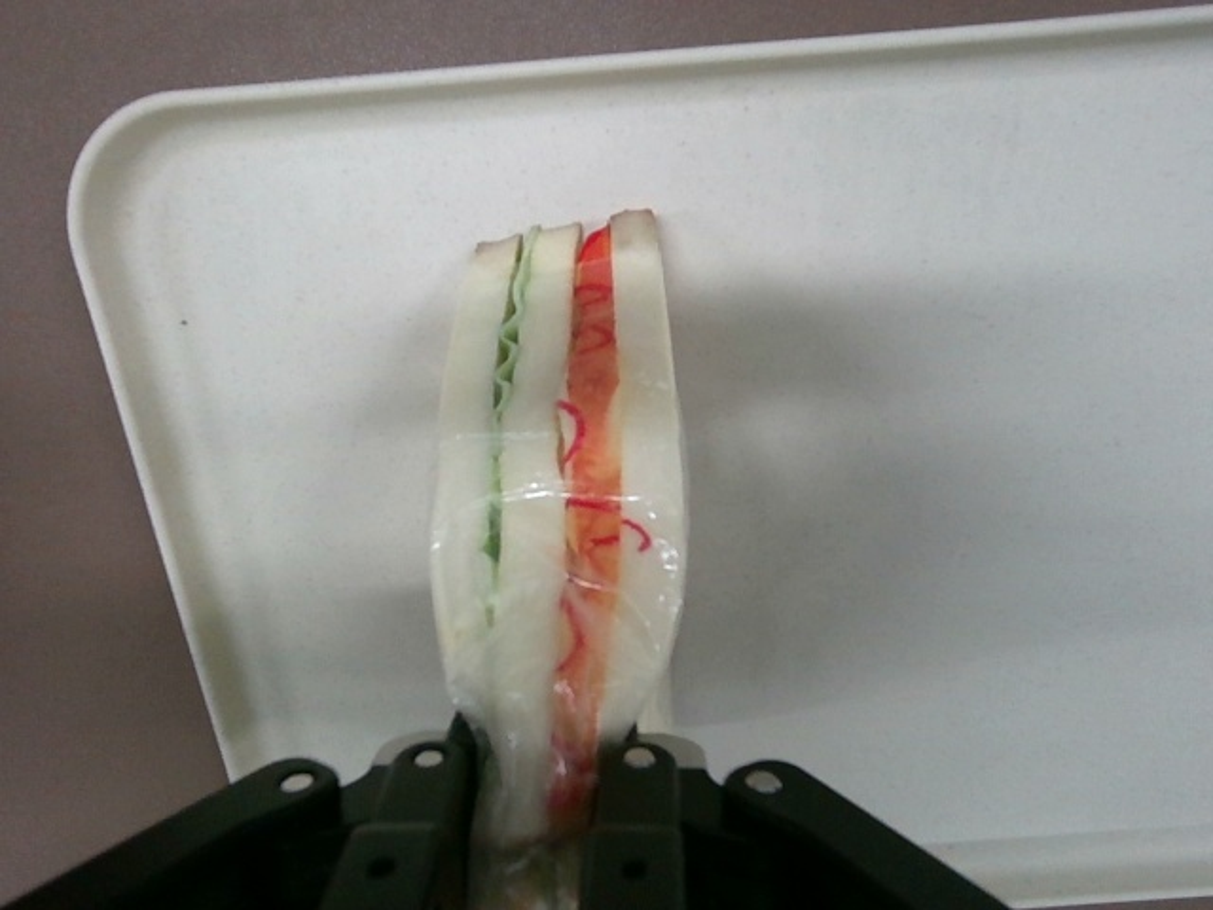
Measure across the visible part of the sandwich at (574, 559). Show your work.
Real size ≈ 4.7 cm
Endpoints: (431, 559), (685, 559)
Apparent size = 685 - 431 = 254 px
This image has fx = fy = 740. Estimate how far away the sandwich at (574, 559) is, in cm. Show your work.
Distance from the camera = focal length · real size / apparent size = 740 · 4.7 / 254 = 13.7 cm
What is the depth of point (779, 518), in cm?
21.3
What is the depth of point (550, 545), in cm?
13.4
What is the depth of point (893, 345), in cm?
19.8
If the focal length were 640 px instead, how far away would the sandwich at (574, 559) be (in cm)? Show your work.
Distance from the camera = focal length · real size / apparent size = 640 · 4.7 / 254 = 11.8 cm
